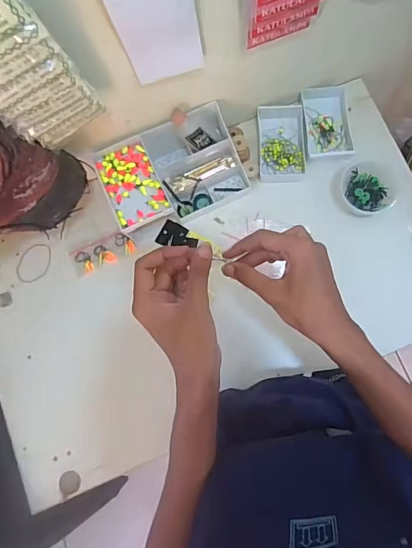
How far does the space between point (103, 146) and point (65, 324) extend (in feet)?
1.027

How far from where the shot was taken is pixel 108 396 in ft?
2.420

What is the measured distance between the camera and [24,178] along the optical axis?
525 millimetres

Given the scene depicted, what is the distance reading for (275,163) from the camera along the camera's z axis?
740 mm

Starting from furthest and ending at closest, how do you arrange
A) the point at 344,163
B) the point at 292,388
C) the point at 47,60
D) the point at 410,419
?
the point at 344,163, the point at 292,388, the point at 47,60, the point at 410,419

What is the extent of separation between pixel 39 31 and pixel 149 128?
30.2 centimetres

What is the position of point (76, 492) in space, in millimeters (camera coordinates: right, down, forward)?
(-200, 342, 696)

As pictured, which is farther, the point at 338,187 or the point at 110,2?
the point at 338,187

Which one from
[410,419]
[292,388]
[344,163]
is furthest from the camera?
[344,163]

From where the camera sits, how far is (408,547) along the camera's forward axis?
0.869 ft

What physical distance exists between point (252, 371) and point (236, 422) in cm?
22.2

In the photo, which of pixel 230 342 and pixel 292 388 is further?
pixel 230 342

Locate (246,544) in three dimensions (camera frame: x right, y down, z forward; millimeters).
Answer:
(32, 200, 318)

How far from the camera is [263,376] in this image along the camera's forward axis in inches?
27.70

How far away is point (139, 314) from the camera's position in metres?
0.395

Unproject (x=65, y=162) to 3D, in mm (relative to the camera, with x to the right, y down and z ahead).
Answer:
(-195, -159, 588)

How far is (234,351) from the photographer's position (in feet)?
2.375

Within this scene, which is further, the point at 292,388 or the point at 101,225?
the point at 101,225

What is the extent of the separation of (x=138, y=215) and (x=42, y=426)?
0.383 metres

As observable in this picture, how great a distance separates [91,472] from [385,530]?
539 millimetres

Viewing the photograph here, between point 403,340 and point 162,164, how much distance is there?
543mm

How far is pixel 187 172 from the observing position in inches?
29.51

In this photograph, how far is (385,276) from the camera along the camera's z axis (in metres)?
0.710
